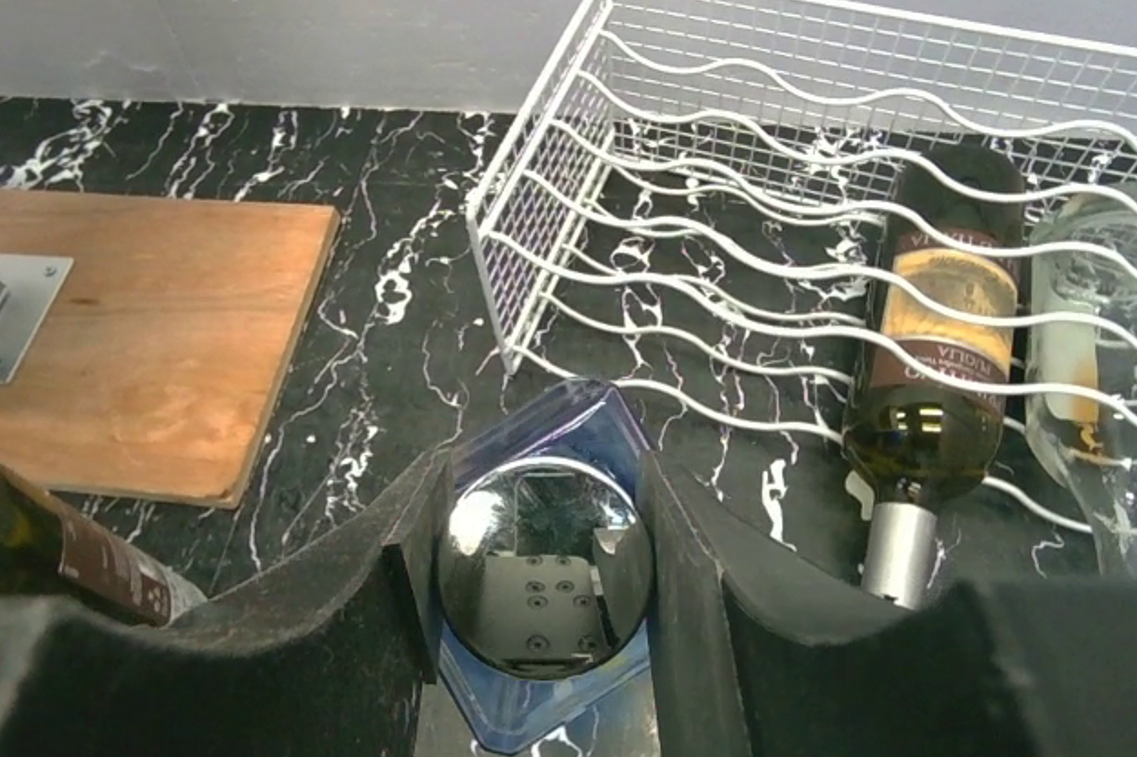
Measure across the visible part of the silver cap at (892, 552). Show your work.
Physical size ~ 2.9 cm
Opposite edges: (868, 548), (933, 559)
Apparent size = sqrt((933 - 868)**2 + (559 - 548)**2) = 66 px
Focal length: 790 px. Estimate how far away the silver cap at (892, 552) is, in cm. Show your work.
Distance from the camera = focal length * physical size / apparent size = 790 * 2.9 / 66 = 34.7 cm
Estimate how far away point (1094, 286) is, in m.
0.442
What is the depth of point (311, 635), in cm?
6.5
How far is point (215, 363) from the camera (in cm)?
48.8
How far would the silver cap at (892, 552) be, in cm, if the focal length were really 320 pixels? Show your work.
Distance from the camera = focal length * physical size / apparent size = 320 * 2.9 / 66 = 14.1 cm
